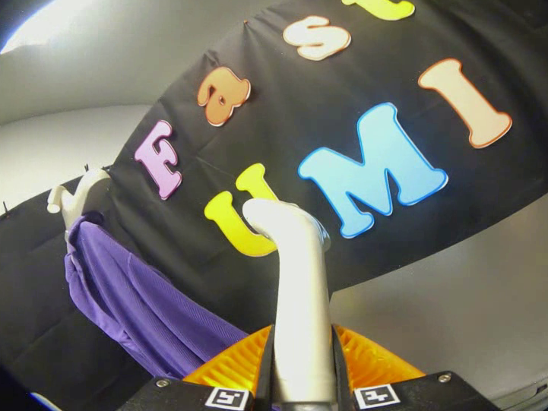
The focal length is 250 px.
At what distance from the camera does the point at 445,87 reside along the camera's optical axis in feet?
1.479

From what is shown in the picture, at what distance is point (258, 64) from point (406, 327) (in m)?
0.898

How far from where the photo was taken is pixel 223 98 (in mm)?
809

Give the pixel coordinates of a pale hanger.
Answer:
(80, 195)

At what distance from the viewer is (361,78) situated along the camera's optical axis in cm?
56.7

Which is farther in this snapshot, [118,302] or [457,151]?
[457,151]

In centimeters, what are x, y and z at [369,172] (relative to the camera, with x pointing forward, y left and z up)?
(62.8, -25.4, 10.6)

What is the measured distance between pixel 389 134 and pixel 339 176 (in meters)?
0.196

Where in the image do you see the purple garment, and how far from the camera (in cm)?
[140, 301], 29.6 cm

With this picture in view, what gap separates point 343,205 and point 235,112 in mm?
514

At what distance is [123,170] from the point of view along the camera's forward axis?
3.633 feet

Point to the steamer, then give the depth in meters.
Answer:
(299, 294), 0.116 meters

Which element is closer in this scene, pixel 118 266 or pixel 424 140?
pixel 118 266

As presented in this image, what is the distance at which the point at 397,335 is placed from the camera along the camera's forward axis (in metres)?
0.264

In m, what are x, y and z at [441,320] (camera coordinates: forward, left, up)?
(0.233, -0.212, -0.169)

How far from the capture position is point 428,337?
22.3cm

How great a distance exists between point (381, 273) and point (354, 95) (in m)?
0.598

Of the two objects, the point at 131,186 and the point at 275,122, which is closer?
the point at 275,122

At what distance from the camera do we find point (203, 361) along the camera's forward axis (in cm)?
29.1

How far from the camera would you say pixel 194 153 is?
0.912 metres
